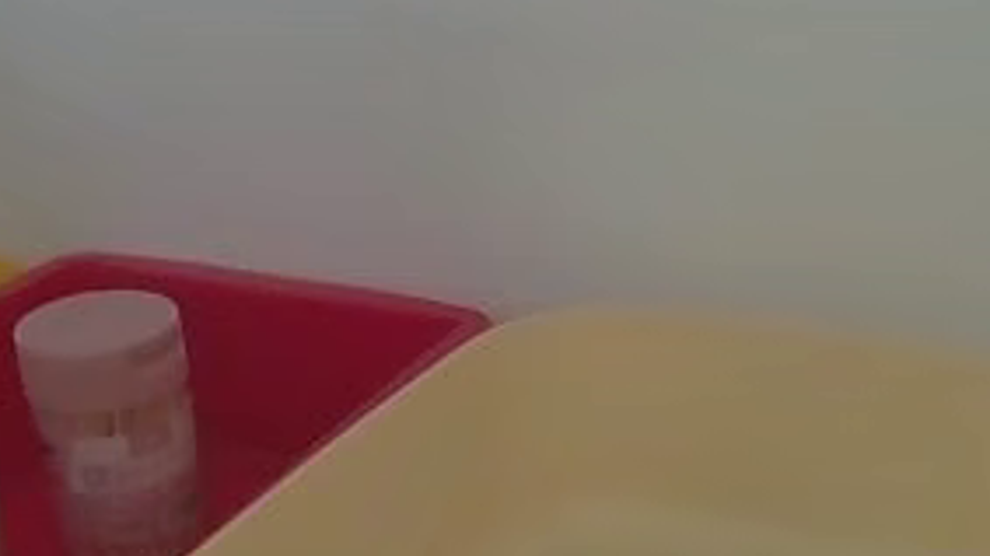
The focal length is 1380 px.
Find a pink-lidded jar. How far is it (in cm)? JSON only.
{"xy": [103, 354], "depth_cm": 40.8}
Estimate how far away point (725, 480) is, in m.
0.459
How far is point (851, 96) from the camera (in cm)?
42.4
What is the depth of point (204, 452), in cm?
50.7
